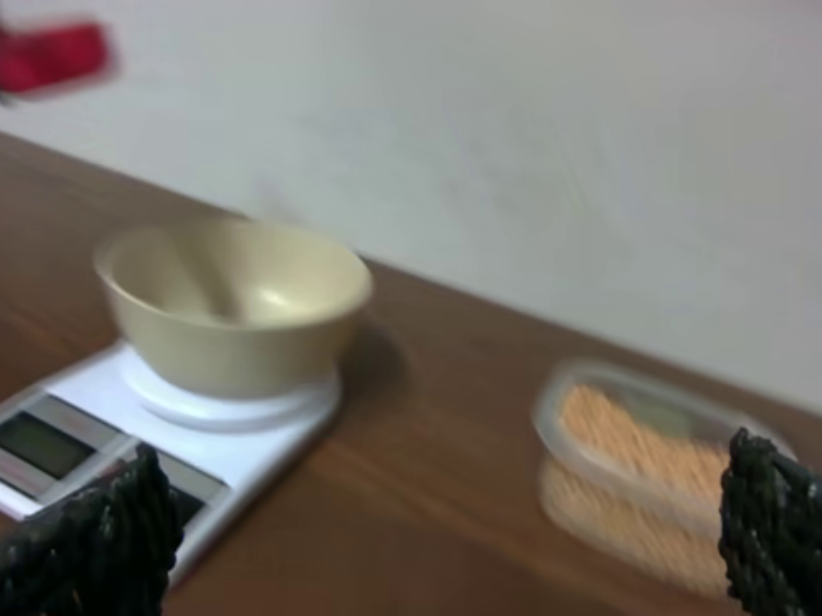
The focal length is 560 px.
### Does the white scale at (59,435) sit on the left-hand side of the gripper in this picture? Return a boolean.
True

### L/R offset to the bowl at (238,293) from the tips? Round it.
16 centimetres to the left, roughly.

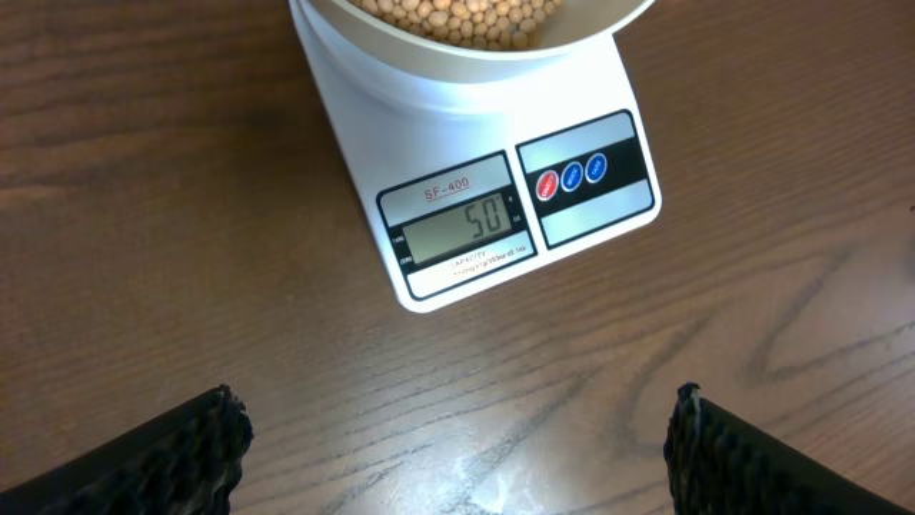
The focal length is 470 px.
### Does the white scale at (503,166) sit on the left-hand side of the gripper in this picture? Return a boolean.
False

